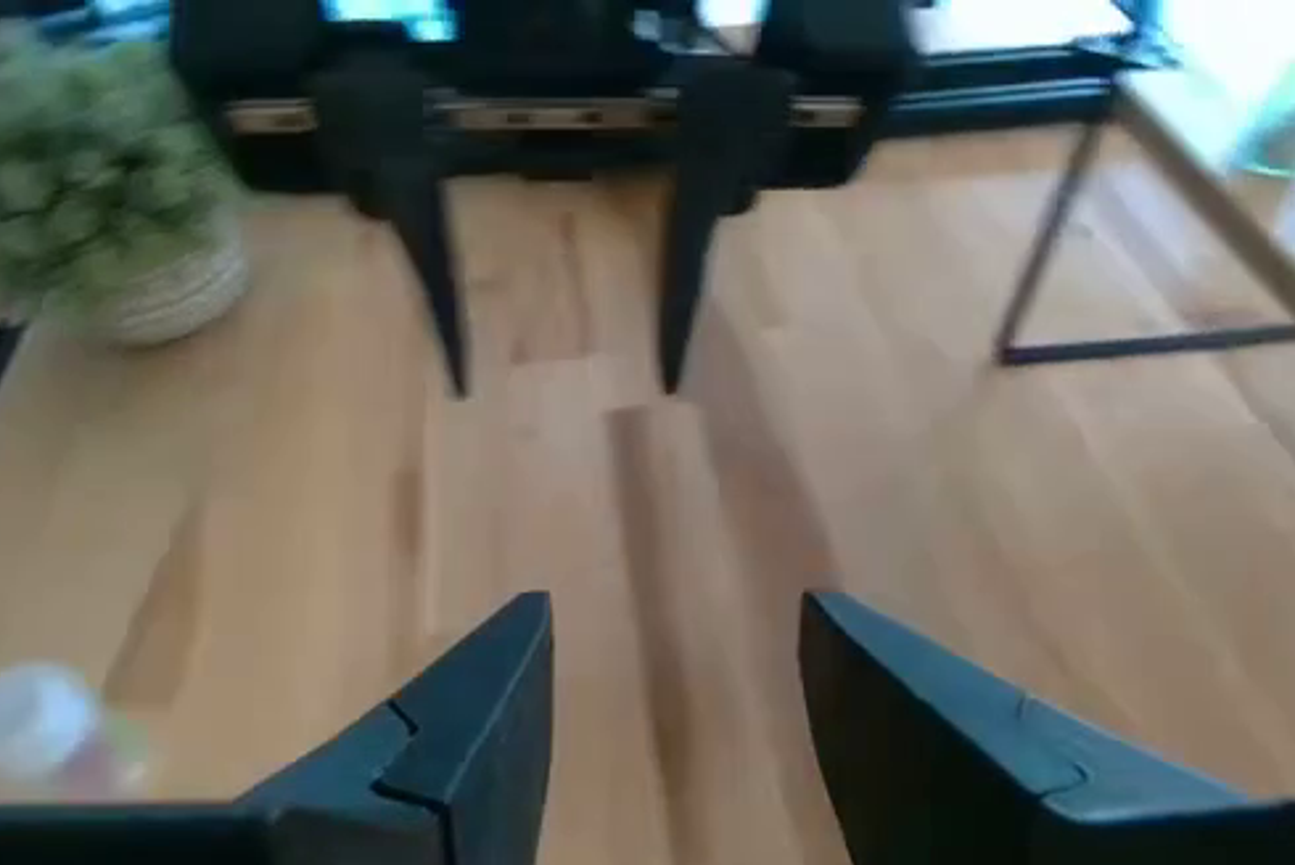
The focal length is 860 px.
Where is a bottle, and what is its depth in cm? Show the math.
Location: (43, 736)
Edges: (43, 786), (71, 673)
Size in the image = sqrt((71 - 43)**2 + (786 - 673)**2) = 116 px
Actual size ~ 3.7 cm
Depth = focal length * actual size / size in the image = 860 * 3.7 / 116 = 27.4 cm
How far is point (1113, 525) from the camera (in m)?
0.373
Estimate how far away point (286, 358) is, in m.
0.454
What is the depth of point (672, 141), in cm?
23.5
